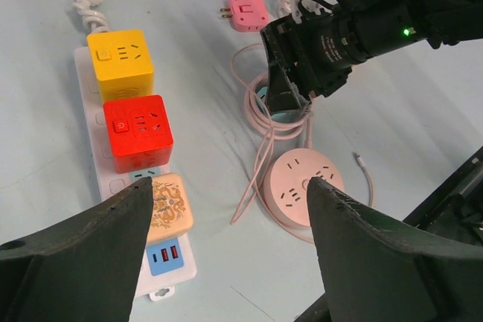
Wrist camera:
Question: Would the white power strip have to move rightward in the picture to reach its centre?
Answer: yes

Question: Rotate the picture 90 degrees anticlockwise: which edge, bottom or top, is the white power strip now closer to?
Answer: bottom

Question: From the camera's perspective, should a hand pushing the yellow cube adapter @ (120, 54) sideways away from the gripper start on its left or right side?
Answer: right

Question: Which of the image's two halves, right or left, should you print if you want the yellow cube adapter out of the print?
Answer: right

